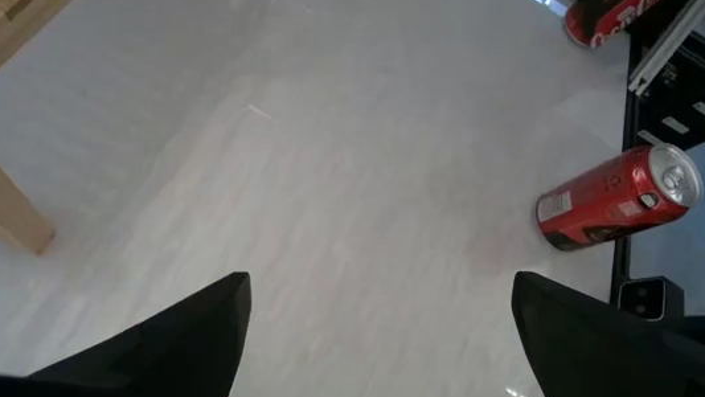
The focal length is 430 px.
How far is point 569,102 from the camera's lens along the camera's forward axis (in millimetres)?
528

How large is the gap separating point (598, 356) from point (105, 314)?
11.45 inches

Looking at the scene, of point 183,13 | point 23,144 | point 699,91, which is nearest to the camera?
point 23,144

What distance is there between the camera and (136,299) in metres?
0.284

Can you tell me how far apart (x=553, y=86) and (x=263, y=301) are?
0.431 metres

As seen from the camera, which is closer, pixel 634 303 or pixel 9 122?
pixel 9 122

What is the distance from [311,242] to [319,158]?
0.077m

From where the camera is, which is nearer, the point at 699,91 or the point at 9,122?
the point at 9,122

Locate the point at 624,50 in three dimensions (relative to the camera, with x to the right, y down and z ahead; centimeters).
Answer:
(38.0, -20.6, 61.4)

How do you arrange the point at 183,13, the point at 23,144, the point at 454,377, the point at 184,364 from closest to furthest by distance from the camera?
the point at 184,364 → the point at 23,144 → the point at 454,377 → the point at 183,13

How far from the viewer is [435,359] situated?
1.134ft

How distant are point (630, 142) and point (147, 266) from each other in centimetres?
56.1

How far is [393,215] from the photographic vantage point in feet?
1.248

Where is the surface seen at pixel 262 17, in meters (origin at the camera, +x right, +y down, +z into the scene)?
(-0.086, -0.171, 0.409)

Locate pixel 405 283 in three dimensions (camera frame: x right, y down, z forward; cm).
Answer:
(4.4, 7.2, 36.0)

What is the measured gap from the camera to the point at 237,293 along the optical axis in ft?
0.306

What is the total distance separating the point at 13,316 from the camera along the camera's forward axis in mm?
255

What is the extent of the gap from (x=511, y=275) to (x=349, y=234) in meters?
0.163

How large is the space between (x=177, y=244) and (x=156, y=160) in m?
0.068

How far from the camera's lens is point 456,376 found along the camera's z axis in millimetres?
347

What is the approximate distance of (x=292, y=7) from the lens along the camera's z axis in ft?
1.403

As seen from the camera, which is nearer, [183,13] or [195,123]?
[195,123]

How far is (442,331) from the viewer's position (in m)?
0.357
